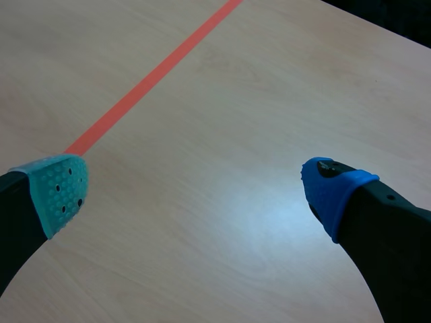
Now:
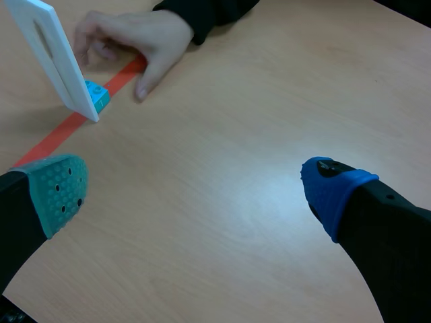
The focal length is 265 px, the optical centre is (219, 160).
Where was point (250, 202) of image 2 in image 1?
[261, 232]
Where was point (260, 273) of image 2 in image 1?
[274, 310]
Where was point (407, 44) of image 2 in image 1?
[408, 64]
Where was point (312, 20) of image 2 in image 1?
[313, 43]
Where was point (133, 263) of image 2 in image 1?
[137, 303]
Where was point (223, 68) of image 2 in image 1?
[226, 92]
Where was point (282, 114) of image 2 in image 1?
[289, 137]
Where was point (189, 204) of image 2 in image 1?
[196, 236]
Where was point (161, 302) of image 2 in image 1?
out of view
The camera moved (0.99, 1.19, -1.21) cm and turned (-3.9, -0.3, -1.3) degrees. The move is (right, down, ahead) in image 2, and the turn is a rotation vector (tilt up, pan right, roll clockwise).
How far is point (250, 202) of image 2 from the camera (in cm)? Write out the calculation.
In image 1: (261, 232)
Lens distortion: small
Corrected for the turn = (261, 232) rotated by (3.9, 0.3, 1.3) degrees = (260, 214)
Disparity in y = 214 - 202 = 12 px
Pixels from centre = 214 - 160 = 54 px
Depth = (focal length × move down - pixels from centre × move ahead) / disparity = (265 × 1.19 - 54 × (-1.21)) / 12 = (315.35 - (-65.34)) / 12 = 380.69 / 12 = 31.7 cm
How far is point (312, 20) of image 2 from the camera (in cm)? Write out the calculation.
In image 1: (313, 43)
Lens distortion: small
Corrected for the turn = (313, 43) rotated by (3.9, 0.3, 1.3) degrees = (321, 23)
Disparity in x = 321 - 312 = 9 px, too small to triangulate
Depth by eye ≈ 46.3 cm
